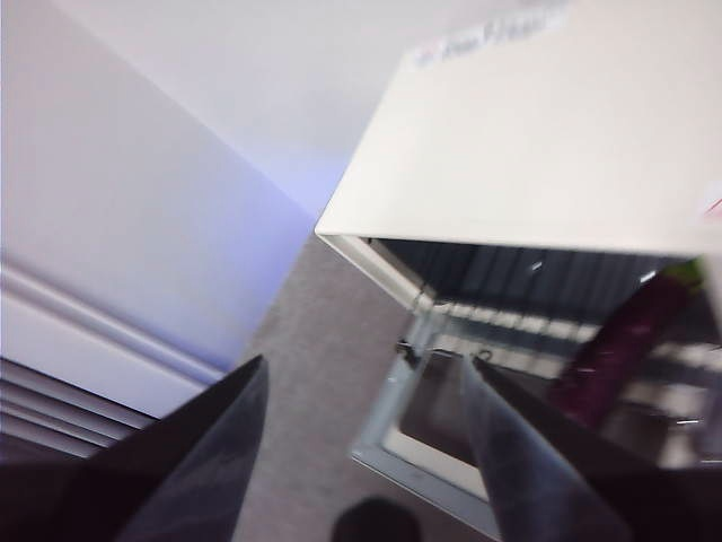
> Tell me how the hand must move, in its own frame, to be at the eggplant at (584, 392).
0.130 m right, 0.108 m down, 0.145 m forward
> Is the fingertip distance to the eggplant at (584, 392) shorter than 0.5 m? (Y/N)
Y
